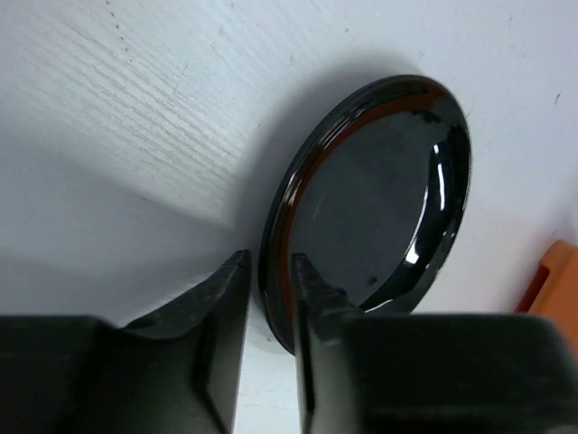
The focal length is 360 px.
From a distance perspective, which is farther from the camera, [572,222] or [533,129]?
[572,222]

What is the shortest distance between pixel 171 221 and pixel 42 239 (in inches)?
1.55

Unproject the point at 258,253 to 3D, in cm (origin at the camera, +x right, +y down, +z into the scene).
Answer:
(-1.0, 1.5, 15.8)

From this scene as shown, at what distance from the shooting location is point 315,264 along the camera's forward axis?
0.565ft

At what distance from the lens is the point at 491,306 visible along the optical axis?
38.1 centimetres

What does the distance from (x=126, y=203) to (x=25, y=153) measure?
0.03 meters

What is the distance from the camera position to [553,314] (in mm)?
409

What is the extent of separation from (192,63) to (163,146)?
0.092 feet

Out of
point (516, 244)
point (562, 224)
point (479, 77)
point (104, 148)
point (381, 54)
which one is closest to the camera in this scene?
point (104, 148)

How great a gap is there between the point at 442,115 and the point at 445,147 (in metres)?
0.02

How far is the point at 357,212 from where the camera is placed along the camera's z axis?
0.583 ft

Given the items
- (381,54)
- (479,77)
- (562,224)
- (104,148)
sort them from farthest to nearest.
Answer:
1. (562,224)
2. (479,77)
3. (381,54)
4. (104,148)

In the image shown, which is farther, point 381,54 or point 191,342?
point 381,54

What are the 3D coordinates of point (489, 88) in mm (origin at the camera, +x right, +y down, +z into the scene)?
(134, -85, 227)

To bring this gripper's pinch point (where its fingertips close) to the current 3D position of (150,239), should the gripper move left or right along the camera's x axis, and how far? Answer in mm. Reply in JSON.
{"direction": "left", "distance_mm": 42}

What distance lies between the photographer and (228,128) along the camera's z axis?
0.425 feet

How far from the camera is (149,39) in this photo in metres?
0.10

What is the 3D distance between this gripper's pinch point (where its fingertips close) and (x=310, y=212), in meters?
0.03

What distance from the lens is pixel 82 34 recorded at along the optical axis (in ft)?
0.31

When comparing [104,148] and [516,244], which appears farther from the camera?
[516,244]

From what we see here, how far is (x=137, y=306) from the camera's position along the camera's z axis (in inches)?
5.21

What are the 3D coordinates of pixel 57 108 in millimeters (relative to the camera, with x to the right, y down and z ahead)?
(-62, -31, 97)

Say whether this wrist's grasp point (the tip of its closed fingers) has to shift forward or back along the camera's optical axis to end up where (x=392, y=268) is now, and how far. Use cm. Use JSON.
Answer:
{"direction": "forward", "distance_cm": 6.6}

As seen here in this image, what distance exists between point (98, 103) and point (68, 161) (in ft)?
0.06

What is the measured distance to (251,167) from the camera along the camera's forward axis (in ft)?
0.46

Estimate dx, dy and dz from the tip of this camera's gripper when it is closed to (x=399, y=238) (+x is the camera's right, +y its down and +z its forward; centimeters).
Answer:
(7.5, -0.6, 5.9)

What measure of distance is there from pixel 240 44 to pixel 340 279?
0.12 m
